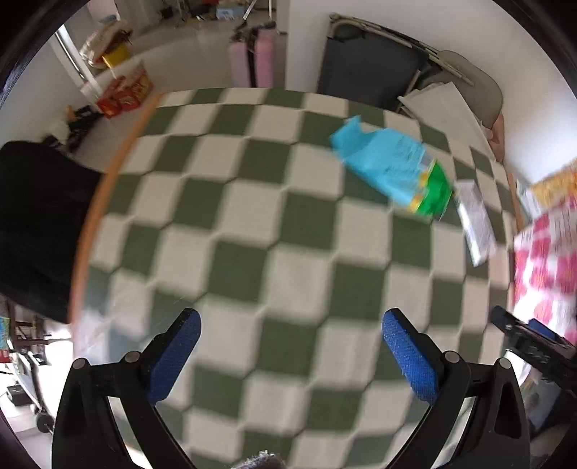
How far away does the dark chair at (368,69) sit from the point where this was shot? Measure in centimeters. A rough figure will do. 68 cm
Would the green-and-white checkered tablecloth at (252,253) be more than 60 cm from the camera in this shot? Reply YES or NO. NO
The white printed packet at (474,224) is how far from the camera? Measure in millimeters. 305 mm
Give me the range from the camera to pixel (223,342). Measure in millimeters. 247 mm
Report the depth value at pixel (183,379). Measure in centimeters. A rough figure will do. 23 cm
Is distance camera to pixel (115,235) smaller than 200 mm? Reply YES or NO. NO
